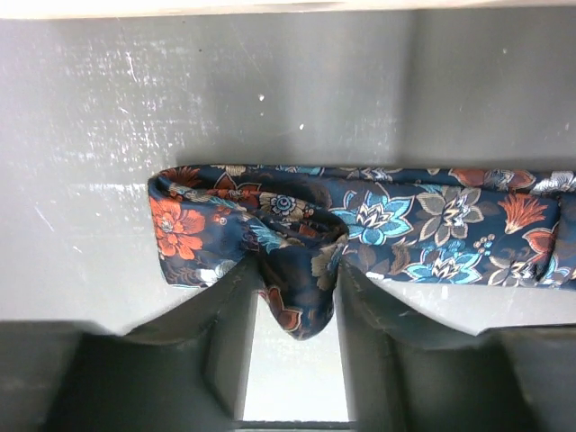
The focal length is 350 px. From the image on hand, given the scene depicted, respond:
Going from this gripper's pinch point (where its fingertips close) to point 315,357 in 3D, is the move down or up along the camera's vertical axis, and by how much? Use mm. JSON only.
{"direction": "down", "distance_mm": 71}

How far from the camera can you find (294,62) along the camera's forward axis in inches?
5.69

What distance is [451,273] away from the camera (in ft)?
0.593

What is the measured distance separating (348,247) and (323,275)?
0.158 feet

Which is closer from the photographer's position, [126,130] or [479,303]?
[126,130]

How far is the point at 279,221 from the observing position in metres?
0.139

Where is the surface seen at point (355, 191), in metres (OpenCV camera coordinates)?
(0.028, -0.011, 0.158)

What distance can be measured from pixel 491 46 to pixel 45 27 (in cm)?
18.0

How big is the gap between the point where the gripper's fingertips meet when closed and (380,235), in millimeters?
44

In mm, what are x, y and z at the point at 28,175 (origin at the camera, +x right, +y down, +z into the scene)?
(-130, -20, 171)

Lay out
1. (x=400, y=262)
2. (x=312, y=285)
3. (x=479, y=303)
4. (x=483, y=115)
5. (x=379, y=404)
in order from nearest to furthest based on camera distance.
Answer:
(x=379, y=404) < (x=312, y=285) < (x=483, y=115) < (x=400, y=262) < (x=479, y=303)

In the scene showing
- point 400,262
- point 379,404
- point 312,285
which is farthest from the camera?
point 400,262

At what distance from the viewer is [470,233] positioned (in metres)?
0.166

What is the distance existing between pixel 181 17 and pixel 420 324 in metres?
0.140

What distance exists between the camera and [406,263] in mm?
178

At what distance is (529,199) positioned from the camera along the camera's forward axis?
6.28 inches

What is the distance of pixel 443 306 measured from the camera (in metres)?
0.202

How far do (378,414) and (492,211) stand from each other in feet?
0.411

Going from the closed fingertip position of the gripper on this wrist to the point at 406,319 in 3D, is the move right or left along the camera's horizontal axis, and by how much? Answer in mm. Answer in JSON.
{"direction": "right", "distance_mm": 25}

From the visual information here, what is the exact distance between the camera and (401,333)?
68 mm

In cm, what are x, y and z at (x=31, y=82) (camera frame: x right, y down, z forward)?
(-11.3, -5.8, 15.1)

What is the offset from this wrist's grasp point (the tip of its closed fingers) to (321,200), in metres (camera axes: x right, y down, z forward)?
(0.012, -0.027, 0.010)

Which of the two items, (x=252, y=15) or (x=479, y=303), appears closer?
(x=252, y=15)

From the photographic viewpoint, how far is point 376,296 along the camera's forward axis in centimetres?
9.7

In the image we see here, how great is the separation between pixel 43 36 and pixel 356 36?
5.03 inches

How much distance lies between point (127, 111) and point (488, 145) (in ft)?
0.534

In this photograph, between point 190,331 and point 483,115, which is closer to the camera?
point 190,331
